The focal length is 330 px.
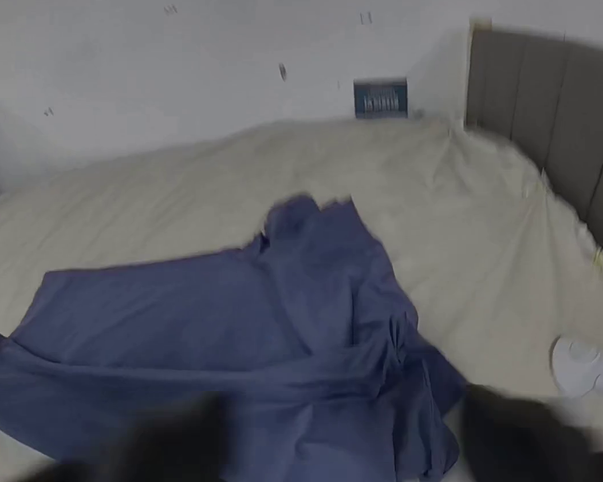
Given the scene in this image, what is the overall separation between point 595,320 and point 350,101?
3.079 ft

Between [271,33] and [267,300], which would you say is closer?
[267,300]

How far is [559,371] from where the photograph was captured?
0.23 meters

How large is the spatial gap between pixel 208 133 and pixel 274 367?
3.162ft

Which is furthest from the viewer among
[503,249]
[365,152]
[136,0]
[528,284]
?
[136,0]

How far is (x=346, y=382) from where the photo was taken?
28.6 centimetres

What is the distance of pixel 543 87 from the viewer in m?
0.45

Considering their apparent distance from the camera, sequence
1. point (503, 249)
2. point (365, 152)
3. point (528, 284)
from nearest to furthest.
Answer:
point (528, 284) → point (503, 249) → point (365, 152)

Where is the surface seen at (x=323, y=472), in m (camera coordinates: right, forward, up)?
(0.012, 0.221, -0.188)

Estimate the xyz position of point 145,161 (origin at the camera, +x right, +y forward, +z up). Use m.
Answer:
(-0.498, 0.945, 0.247)

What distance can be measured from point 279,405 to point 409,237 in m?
0.29

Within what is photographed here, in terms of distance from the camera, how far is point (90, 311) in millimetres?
439

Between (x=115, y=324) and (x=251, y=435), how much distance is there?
27.3 centimetres

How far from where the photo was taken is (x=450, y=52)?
86.7 centimetres

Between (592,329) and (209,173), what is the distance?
79.2cm

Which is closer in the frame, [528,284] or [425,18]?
[528,284]

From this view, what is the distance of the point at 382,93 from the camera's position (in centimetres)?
97.1

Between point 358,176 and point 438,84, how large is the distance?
0.61 m

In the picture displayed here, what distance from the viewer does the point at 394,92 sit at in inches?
38.05

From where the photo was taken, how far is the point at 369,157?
0.68 metres

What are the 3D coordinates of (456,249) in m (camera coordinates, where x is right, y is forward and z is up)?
(0.209, 0.408, -0.012)

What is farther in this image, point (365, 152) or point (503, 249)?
point (365, 152)

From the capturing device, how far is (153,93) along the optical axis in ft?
3.27
